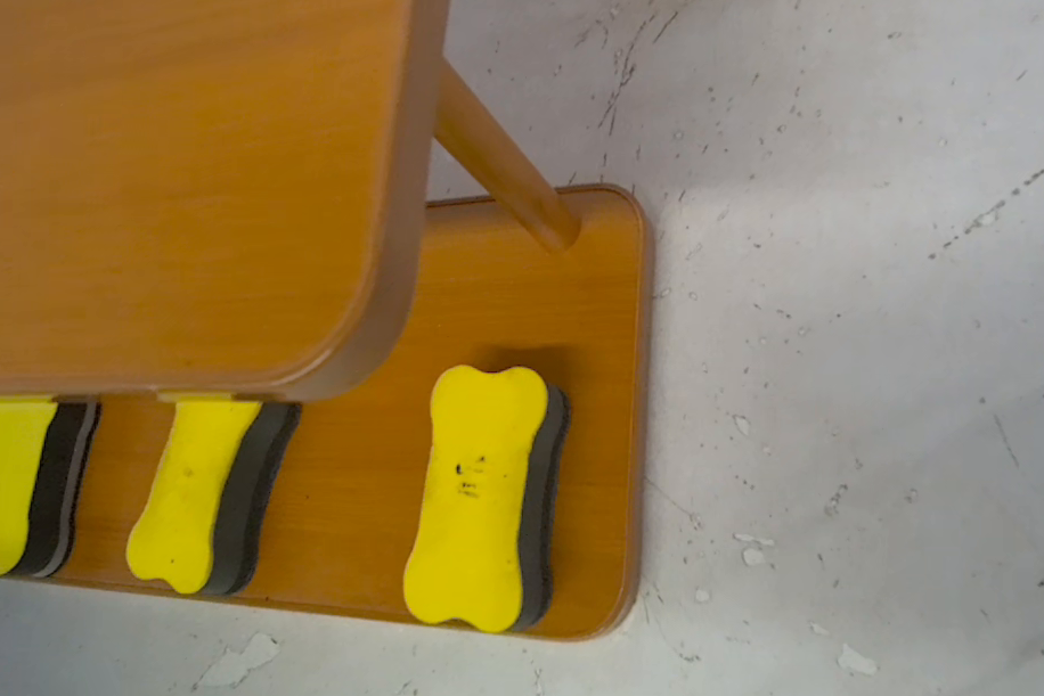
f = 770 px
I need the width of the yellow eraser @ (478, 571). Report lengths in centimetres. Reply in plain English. The yellow eraser @ (478, 571) has a width of 3.8 cm.
